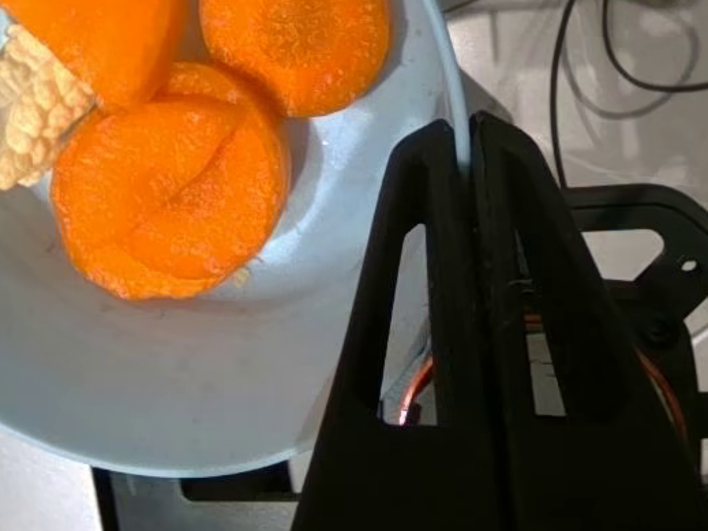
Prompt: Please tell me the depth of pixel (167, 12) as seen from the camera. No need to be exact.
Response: About 14 cm from the camera.

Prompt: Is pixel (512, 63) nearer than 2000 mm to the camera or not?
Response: Yes.

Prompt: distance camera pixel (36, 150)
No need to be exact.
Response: 16 cm.

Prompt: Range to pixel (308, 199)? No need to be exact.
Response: About 17 cm from the camera.

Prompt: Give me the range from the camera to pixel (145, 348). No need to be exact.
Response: Depth: 17 cm.

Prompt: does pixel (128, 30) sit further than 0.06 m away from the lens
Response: Yes.

